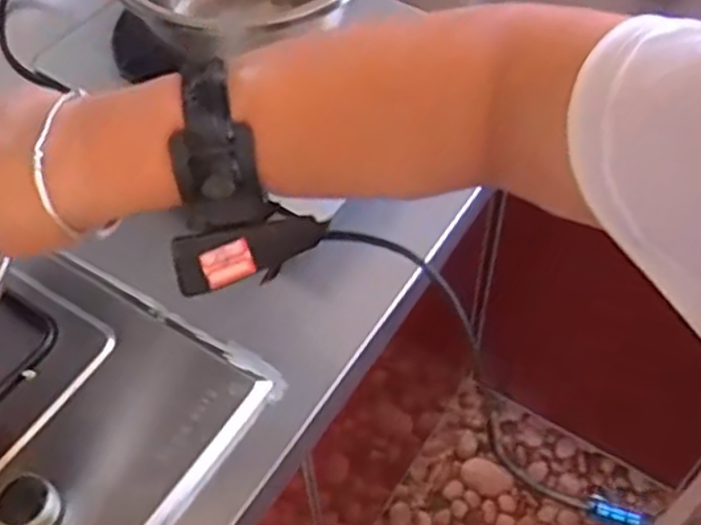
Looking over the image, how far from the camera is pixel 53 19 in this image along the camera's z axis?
1.024 metres

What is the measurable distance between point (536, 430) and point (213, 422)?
40.02 inches

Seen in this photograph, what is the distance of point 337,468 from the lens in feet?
4.769

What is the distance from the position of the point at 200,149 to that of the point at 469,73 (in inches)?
4.77

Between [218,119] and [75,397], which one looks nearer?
[218,119]

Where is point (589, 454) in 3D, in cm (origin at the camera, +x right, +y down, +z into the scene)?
(43.2, 34.6, 147.4)

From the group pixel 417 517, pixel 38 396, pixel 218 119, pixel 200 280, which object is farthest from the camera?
pixel 417 517

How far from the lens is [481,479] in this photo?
1.478m

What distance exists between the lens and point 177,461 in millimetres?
607

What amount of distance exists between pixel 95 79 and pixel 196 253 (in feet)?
1.586

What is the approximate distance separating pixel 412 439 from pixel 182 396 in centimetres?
92.7

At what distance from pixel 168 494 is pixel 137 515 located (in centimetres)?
2.4

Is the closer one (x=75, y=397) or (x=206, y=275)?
(x=206, y=275)

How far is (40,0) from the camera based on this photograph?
1010 mm

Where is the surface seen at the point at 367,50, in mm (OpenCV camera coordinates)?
(7, -91, 349)

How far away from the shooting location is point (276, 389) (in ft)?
2.113

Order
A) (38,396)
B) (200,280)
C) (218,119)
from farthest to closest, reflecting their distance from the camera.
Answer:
1. (38,396)
2. (200,280)
3. (218,119)

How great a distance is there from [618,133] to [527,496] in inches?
50.56

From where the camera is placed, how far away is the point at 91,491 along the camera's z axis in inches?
23.40

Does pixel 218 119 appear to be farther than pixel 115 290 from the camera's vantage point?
No

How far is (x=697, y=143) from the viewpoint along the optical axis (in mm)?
265

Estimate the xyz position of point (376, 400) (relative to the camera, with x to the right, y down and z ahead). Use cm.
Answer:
(5.0, 25.7, 153.6)

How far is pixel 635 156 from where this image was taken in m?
0.285
